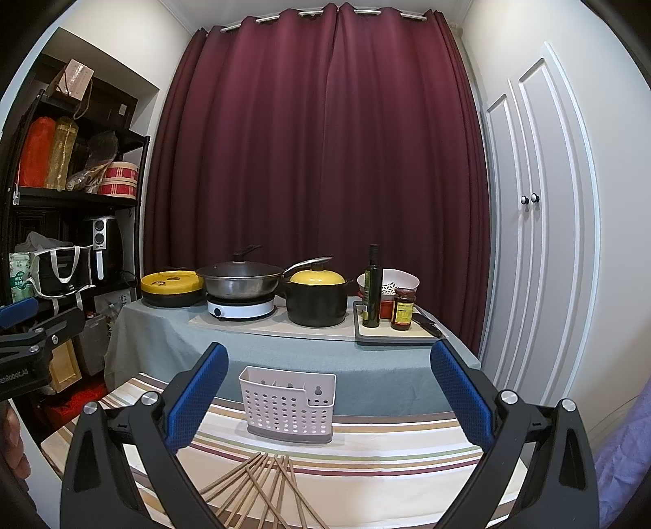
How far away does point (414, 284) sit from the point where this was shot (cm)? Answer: 90.3 cm
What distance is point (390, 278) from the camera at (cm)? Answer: 100.4 cm
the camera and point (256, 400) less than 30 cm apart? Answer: no
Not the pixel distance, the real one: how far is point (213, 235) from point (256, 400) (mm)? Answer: 935 mm
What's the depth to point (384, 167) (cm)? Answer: 106.6 cm
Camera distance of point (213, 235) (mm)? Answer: 1134 mm
